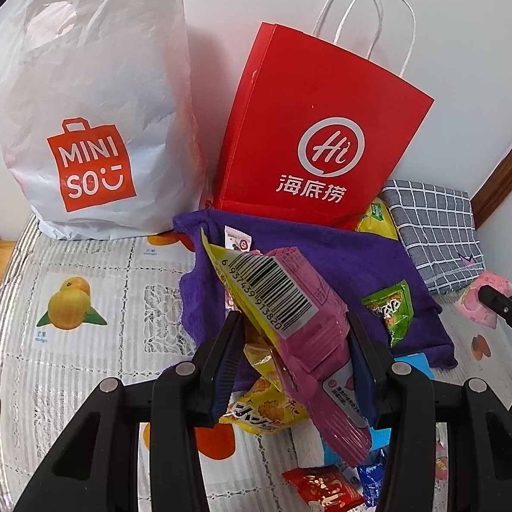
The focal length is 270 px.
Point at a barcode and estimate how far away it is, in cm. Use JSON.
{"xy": [264, 281], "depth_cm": 9.8}
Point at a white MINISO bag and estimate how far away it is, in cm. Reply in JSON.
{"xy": [96, 128], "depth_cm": 16.8}
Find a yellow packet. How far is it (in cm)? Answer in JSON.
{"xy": [377, 220], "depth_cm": 44.1}
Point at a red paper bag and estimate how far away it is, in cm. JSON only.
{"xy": [322, 124], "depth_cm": 27.1}
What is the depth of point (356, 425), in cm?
8.9
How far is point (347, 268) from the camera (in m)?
0.39
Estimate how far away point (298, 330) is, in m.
0.09
